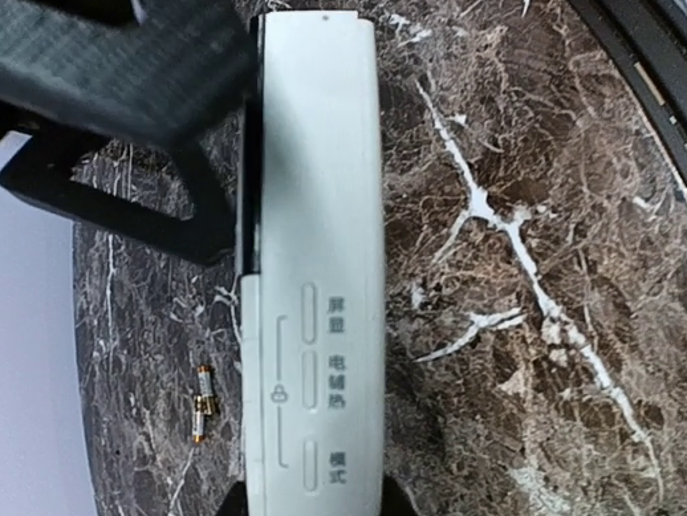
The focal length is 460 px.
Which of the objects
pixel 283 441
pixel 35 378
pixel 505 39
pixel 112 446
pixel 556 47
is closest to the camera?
pixel 283 441

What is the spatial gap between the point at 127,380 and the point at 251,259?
47.9cm

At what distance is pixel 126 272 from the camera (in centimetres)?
50.1

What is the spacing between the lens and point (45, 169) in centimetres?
11.4

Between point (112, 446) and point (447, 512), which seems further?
point (112, 446)

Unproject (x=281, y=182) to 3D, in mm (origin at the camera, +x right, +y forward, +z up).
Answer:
(-10, 75, 13)

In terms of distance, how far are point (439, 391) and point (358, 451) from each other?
7.74 inches

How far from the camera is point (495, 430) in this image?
0.232 metres

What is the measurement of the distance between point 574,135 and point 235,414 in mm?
321

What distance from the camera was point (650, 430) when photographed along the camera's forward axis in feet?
0.598

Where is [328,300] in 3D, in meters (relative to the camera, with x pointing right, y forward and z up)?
(-0.003, 0.075, -0.007)

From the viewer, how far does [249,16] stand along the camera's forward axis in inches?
16.99

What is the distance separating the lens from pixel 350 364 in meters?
0.074

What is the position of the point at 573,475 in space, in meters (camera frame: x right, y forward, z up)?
(0.123, 0.201, -0.113)

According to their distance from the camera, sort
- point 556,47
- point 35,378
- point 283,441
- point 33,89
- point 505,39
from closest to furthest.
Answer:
point 33,89 → point 283,441 → point 556,47 → point 505,39 → point 35,378

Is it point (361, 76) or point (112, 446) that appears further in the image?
point (112, 446)

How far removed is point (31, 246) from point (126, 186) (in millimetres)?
246

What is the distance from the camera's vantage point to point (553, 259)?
0.229 m

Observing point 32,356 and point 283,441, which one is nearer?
point 283,441

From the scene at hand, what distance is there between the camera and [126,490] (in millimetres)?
450

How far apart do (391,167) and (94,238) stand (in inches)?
18.76

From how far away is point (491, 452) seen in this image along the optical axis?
231mm

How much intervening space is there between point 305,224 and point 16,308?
68.4cm
